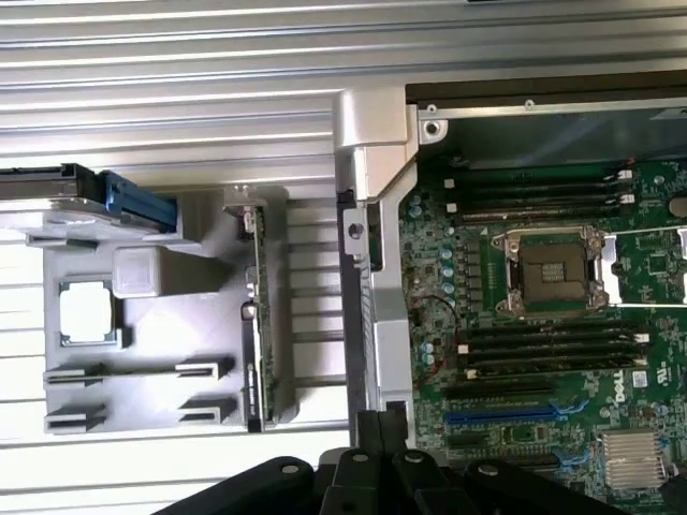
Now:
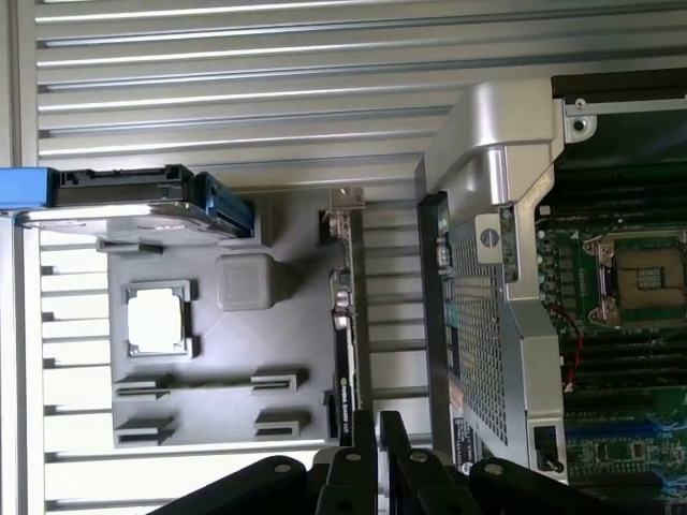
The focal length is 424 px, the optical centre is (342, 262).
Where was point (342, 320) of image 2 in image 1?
[251, 309]
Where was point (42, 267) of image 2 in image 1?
out of view
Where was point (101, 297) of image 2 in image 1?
[36, 290]
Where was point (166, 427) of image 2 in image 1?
[97, 414]
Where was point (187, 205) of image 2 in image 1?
[85, 201]
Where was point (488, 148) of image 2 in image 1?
[353, 149]
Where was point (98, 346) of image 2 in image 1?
[33, 336]
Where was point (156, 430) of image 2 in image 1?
[84, 416]
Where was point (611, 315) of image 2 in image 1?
[516, 307]
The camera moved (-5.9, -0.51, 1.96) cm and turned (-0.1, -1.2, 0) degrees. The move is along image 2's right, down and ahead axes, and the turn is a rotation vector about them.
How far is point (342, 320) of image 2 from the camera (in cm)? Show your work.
Same point in image 1: (251, 309)
Lens distortion: small
Without the rotation = (251, 309) rotated by (0.1, 1.2, 0) degrees = (260, 308)
Disparity in x = 260 − 342 = -82 px
Pixels from centre = 260 − 342 = -82 px
Depth = (focal length × move right − pixels from centre × move ahead) ÷ disparity = (424 × (-5.9) − (-82) × 1.96) ÷ (-82) = (-2501.6 − (-160.72)) ÷ (-82) = -2340.88 ÷ (-82) = 28.5 cm
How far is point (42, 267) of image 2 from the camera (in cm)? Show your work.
Same point in image 1: out of view, so can't triangulate
Depth ≈ 36.9 cm
